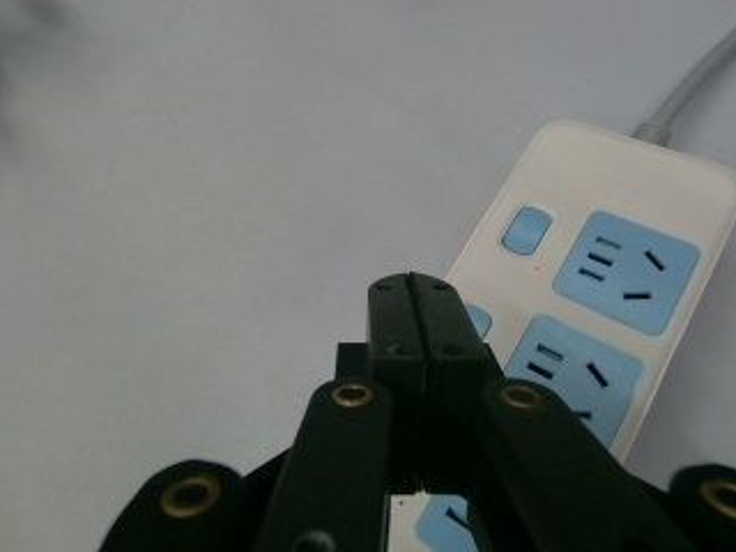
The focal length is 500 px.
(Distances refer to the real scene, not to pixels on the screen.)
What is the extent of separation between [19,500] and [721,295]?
0.282 metres

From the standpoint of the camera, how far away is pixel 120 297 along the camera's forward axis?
23.3 cm

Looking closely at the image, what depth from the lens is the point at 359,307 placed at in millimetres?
203

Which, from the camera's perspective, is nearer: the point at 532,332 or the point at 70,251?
the point at 532,332

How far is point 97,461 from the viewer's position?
202 mm

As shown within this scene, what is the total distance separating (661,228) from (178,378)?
0.620ft

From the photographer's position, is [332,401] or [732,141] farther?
[732,141]

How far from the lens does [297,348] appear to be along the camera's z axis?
20.2cm

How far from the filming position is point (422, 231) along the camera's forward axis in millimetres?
211

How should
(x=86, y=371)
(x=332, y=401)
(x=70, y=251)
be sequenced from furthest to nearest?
(x=70, y=251) > (x=86, y=371) > (x=332, y=401)

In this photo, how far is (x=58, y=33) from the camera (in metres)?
0.342

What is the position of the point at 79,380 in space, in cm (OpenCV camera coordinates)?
(-12.9, 4.7, 21.9)

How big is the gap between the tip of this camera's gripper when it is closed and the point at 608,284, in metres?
0.081

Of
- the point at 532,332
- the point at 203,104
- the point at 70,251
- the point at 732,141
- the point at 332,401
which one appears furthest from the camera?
the point at 203,104

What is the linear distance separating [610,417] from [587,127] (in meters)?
0.102

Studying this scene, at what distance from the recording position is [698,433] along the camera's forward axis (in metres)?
0.160

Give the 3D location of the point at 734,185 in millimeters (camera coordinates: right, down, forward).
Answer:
(117, -29, 161)

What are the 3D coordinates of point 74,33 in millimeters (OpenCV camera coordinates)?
(-202, -167, 337)

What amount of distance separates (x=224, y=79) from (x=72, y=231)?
0.384 feet

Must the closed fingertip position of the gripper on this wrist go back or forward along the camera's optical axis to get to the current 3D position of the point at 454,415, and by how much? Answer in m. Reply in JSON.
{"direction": "back", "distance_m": 0.041}

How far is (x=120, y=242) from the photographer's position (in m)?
0.247

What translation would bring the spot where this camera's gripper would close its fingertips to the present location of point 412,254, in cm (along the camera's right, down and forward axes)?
(1.2, -1.5, 9.5)

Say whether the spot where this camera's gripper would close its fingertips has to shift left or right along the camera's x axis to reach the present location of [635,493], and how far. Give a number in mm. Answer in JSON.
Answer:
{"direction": "right", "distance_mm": 21}

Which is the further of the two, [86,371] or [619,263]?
[86,371]

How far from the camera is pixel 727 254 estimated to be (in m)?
0.181

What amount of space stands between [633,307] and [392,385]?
4.32 inches

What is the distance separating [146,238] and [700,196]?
232 millimetres
